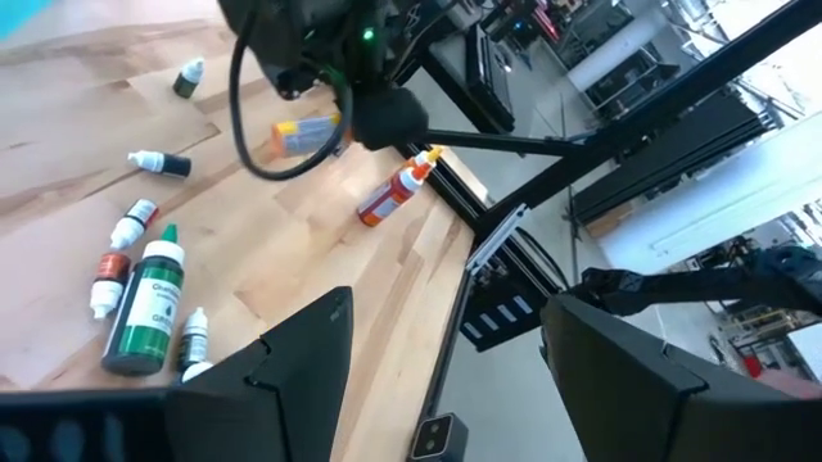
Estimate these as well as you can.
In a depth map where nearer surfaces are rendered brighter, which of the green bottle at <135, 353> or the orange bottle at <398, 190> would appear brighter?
The green bottle

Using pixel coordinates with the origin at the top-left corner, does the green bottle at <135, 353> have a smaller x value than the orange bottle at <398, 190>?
Yes

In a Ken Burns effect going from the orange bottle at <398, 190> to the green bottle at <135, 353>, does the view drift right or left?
Left

